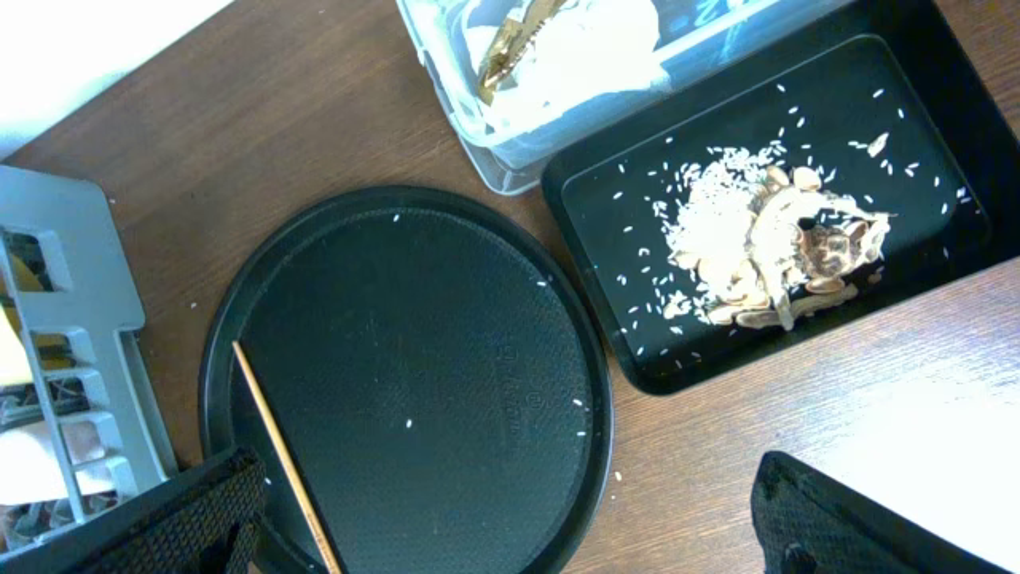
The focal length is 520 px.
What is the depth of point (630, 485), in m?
0.387
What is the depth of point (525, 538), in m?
0.400
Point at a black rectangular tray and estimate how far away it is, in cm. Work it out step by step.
Pixel: (880, 47)
Edges: (736, 64), (846, 322)
Apparent span = √((846 - 736)² + (322 - 64)²) = 280 px
Physical span ≈ 19.7 cm
Distance from the camera = focal length × physical span / apparent span = 520 × 19.7 / 280 = 36.6 cm
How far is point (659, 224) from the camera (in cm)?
39.1
